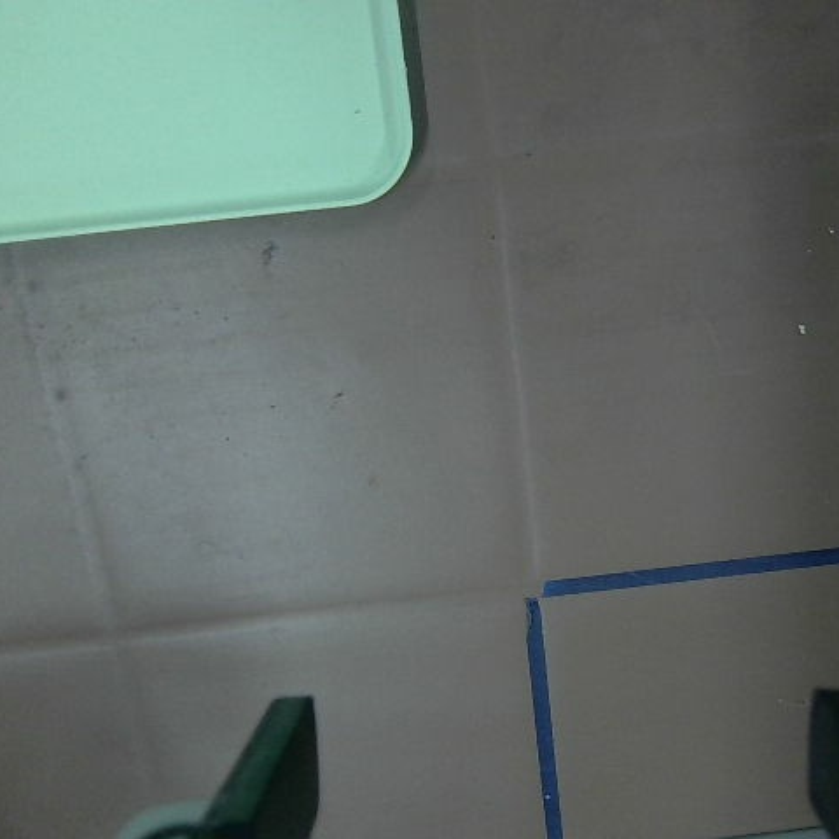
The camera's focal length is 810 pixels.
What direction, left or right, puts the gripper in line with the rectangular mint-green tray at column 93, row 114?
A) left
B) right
A) left
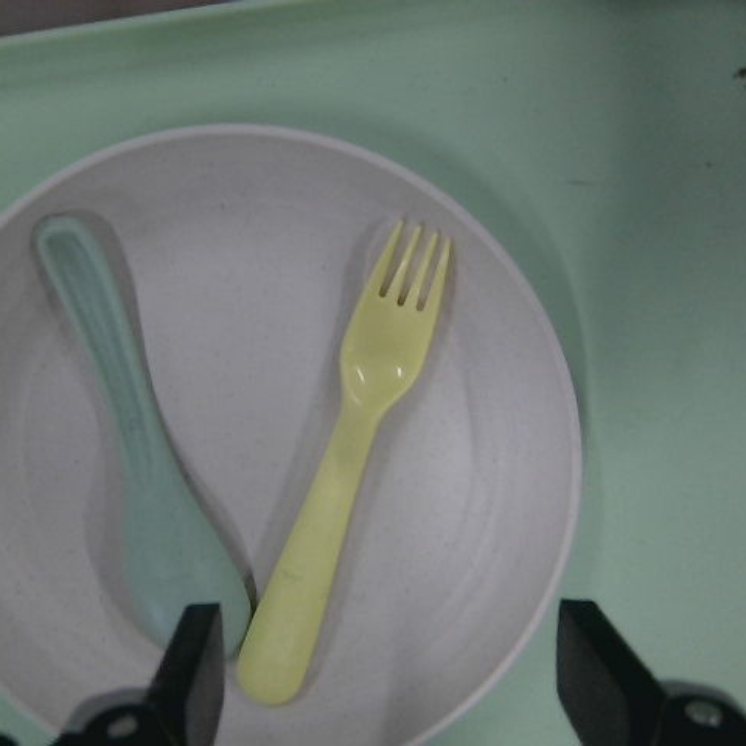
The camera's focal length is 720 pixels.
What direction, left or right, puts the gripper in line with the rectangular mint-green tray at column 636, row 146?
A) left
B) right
B) right
